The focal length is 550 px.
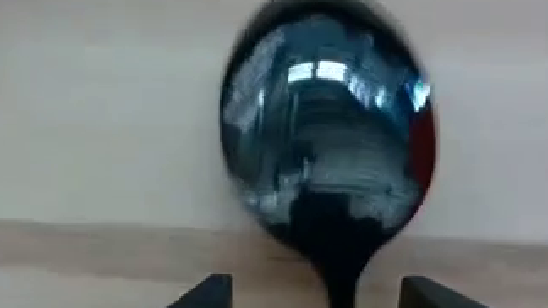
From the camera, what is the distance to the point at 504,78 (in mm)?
139

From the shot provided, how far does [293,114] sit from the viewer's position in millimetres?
102

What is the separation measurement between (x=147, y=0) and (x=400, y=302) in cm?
9.5

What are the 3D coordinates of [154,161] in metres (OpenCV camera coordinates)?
(-0.028, 0.002, 0.130)

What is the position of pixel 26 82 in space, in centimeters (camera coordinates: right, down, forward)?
(-6.0, -1.7, 13.2)

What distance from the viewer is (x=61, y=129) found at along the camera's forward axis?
130 mm

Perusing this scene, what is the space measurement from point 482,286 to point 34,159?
110 millimetres

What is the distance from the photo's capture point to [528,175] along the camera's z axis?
133 mm

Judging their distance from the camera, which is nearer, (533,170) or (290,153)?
(290,153)

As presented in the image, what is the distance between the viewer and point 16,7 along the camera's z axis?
137mm

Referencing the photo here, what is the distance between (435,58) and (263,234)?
61 millimetres

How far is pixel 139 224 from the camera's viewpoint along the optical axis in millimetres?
126

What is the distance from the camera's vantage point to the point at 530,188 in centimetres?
13.3

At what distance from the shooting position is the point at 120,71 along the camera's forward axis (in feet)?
0.441

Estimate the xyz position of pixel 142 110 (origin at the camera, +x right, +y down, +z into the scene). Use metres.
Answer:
(-0.032, -0.010, 0.132)

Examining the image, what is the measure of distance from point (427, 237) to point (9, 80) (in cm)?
10.7

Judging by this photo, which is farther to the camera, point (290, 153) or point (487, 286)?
point (487, 286)

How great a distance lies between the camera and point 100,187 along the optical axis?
0.418 ft

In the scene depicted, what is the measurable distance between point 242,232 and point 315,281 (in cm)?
2.0

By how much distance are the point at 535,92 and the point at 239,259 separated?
83 mm
